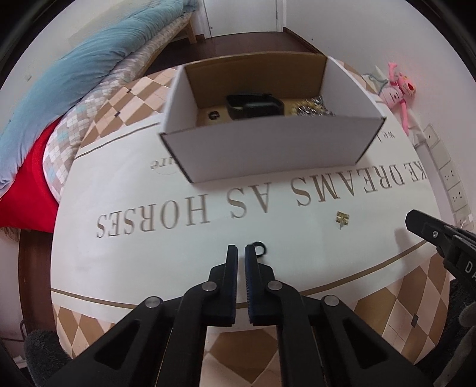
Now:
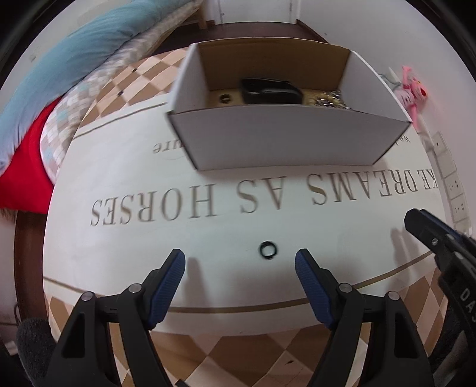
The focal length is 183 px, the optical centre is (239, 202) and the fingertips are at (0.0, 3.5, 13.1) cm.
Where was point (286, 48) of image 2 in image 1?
[267, 62]
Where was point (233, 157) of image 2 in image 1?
[222, 169]
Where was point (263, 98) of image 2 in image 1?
[247, 112]
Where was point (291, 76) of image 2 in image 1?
[274, 87]
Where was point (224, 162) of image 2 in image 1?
[214, 174]
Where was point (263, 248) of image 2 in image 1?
[254, 248]
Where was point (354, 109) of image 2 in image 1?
[334, 113]
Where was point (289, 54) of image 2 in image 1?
[269, 67]
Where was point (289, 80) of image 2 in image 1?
[271, 92]
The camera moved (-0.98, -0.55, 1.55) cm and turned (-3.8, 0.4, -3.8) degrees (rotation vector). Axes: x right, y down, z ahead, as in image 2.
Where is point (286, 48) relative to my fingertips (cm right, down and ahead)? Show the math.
Match in image 1: (267, 62)
Lens distortion: too large to triangulate
Depth: about 13.7 cm
Right of the camera: about 5.0 cm
Down from the camera: about -16.3 cm
Offset = (right, down, depth) - fingertips = (5.0, -16.3, 13.7) - (0.0, 3.5, 13.1) = (5.0, -19.8, 0.6) cm
Would closing now pinch that exact spot? no
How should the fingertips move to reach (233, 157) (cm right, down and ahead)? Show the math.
Match in image 1: (222, 169)
Lens distortion: too large to triangulate
Depth: about 14.0 cm
Right of the camera = (x - centre x) * depth / focal length = (233 - 239) * 14.0 / 183 = -0.5 cm
Down from the camera = (y - centre y) * depth / focal length = (157 - 202) * 14.0 / 183 = -3.4 cm
Offset = (right, down, depth) - fingertips = (-0.5, -3.4, 14.0) - (0.0, 3.5, 13.1) = (-0.5, -6.9, 0.9) cm
Would closing now pinch that exact spot? no
